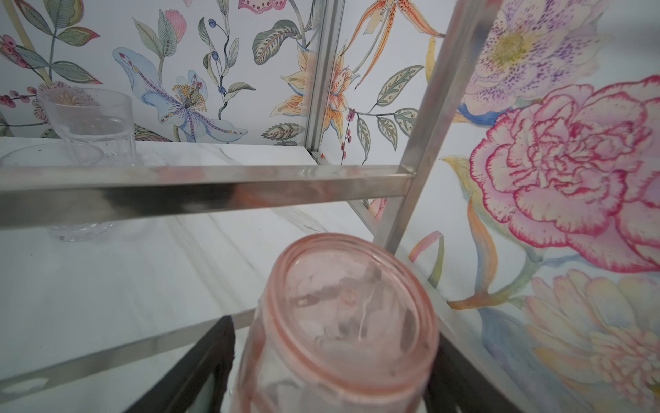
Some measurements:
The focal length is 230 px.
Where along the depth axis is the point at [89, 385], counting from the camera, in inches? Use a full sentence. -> From the lens, the point at [89, 385] is about 5.7 in away.
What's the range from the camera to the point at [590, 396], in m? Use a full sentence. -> In this image, the depth of the point at [590, 396] is roughly 0.176 m.
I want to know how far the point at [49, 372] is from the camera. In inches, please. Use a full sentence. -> From the lens, the point at [49, 372] is about 5.7 in away.
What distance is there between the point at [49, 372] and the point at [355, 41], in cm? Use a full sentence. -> The point at [355, 41] lies at a distance from the point at [49, 372] of about 52.1 cm.
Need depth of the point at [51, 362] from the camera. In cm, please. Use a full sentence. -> The z-distance from the camera to the point at [51, 362] is 14.9 cm.
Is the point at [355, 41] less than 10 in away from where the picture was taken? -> No
